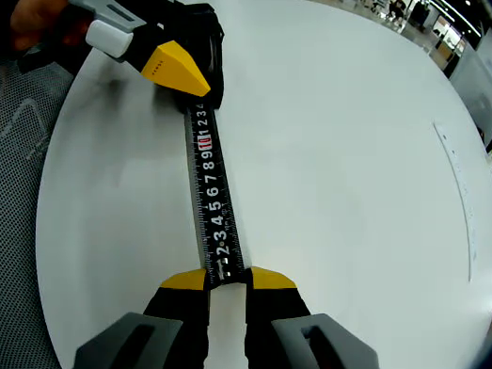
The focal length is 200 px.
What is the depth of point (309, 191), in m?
0.151
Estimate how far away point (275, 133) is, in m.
0.171
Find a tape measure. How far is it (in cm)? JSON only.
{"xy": [212, 205], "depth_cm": 12.3}
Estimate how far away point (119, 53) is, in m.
0.107
